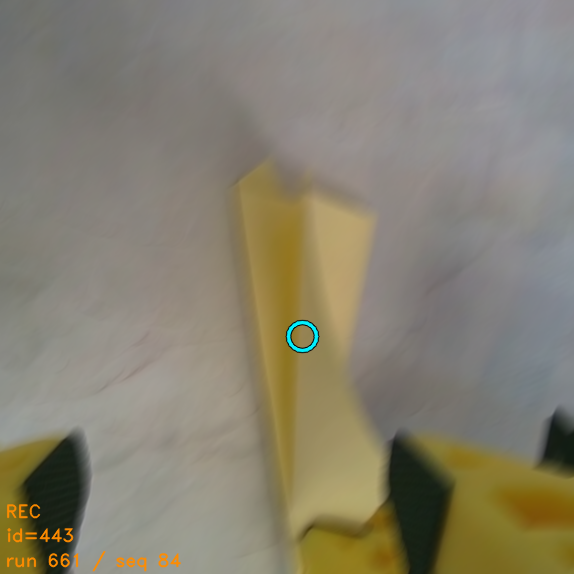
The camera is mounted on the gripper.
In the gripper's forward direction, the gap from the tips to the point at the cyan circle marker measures 94 mm.
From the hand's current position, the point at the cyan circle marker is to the right.
